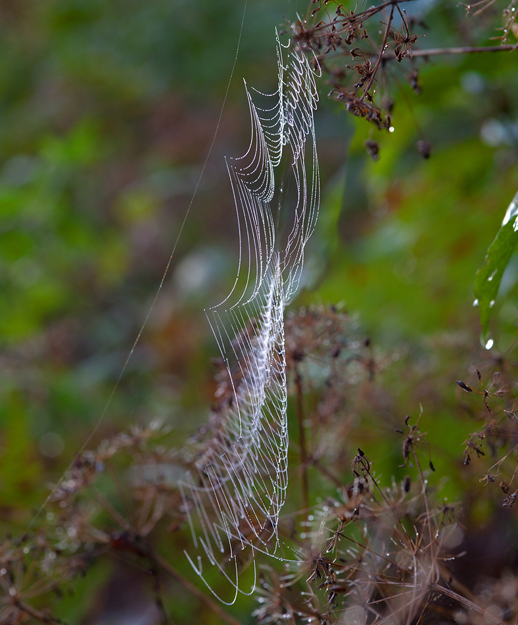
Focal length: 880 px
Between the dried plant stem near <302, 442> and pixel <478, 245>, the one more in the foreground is the dried plant stem near <302, 442>.
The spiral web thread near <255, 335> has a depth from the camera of 38.9 centimeters.
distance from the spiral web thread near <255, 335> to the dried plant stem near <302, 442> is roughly 5.1 centimeters
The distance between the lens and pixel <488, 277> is 32.0 centimeters.
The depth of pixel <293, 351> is 36.8 centimeters.
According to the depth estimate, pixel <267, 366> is 37.9 centimeters from the camera.
